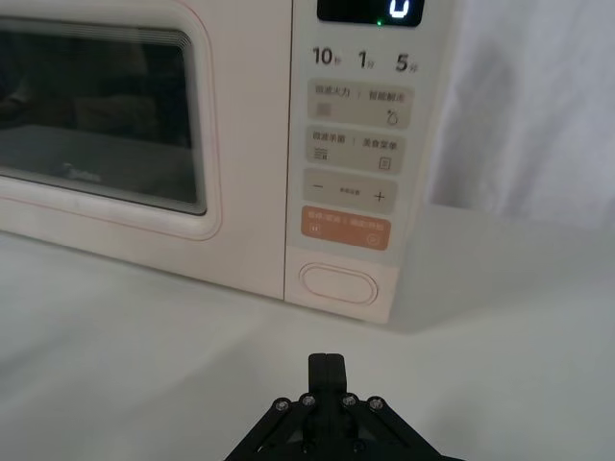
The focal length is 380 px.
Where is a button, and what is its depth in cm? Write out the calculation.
Position in the image: (338, 284)
Edges: (300, 276), (377, 292)
Size in pixels = √((377 − 300)² + (292 − 276)²) = 79 px
Actual size ≈ 5.7 cm
Distance from the camera = focal length × actual size / size in pixels = 380 × 5.7 / 79 = 27.4 cm
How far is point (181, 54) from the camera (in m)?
0.229
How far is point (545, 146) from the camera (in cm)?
50.5
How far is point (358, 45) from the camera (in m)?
0.196
